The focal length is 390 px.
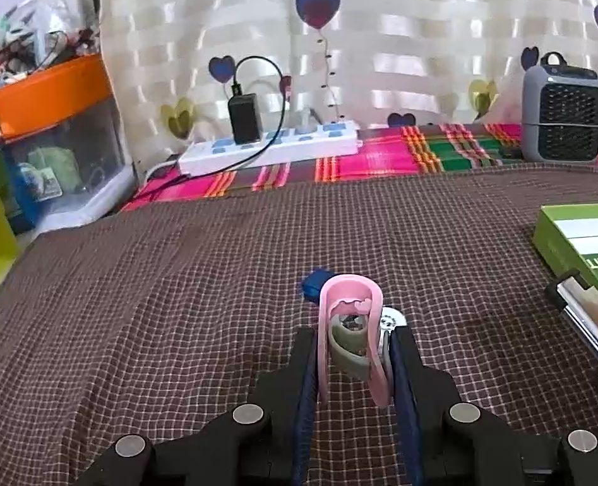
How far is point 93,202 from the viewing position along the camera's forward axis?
0.529 metres

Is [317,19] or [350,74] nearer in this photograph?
[317,19]

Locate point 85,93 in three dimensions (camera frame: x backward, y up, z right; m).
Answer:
(-0.469, 0.208, -0.313)

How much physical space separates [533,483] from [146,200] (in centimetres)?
51.7

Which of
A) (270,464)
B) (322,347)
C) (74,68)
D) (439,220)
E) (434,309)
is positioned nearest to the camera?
(270,464)

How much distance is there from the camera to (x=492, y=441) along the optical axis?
63 millimetres

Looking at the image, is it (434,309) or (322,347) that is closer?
(322,347)

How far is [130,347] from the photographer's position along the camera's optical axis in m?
0.259

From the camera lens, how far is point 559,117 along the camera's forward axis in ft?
1.204

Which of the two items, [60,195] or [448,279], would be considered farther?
[60,195]

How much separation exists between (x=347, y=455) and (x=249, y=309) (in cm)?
13.3

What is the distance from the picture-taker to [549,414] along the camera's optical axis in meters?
0.165

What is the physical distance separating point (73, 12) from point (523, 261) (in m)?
0.724

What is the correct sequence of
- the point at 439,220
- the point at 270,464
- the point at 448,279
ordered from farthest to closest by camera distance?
the point at 439,220 > the point at 448,279 > the point at 270,464

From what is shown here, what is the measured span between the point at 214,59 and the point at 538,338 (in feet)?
1.868

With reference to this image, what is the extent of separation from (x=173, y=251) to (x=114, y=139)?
0.329 meters

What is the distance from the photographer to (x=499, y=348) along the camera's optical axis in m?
0.214

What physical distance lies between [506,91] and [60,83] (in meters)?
0.659

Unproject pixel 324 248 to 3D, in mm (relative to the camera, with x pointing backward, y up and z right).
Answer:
(-335, -4, 22)

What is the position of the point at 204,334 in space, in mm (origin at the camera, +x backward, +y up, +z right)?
(-269, -65, -69)

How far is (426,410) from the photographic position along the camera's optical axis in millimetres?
77

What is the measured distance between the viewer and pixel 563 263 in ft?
0.777

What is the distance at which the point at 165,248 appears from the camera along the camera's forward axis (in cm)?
37.3
